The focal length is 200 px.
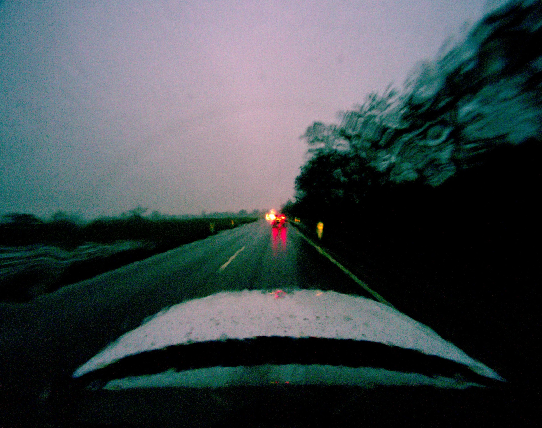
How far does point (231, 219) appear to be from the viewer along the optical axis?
27212mm

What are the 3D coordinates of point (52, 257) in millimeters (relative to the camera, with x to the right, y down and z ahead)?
(-15273, 3053, 13930)

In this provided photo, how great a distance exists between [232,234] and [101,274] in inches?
837

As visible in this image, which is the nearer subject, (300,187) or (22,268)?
(22,268)

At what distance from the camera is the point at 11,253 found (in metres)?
16.6

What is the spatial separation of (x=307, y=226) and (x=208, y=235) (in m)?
9.36

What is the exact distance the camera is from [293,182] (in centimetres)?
3218

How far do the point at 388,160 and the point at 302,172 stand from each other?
67.0 ft

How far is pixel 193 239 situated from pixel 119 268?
8.50 m

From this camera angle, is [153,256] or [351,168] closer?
[153,256]

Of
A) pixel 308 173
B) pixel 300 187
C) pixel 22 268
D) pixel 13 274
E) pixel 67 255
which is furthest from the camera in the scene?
pixel 308 173

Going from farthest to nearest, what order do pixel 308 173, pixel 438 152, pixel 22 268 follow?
pixel 308 173 > pixel 22 268 > pixel 438 152

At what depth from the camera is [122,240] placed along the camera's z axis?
68.1ft

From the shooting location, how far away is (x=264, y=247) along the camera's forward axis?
9.27m

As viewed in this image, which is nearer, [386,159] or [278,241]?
[386,159]

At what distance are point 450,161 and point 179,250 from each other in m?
12.3

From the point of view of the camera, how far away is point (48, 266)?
11.7 metres

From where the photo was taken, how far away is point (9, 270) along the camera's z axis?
35.5 ft

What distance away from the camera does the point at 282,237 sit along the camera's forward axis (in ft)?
83.7

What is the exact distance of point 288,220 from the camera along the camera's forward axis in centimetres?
2560

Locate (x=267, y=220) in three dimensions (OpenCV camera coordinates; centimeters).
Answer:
(-92, 92, 2560)

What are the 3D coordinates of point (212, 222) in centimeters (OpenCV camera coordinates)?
(-580, 89, 1888)

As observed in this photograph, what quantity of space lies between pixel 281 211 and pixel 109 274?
20425mm
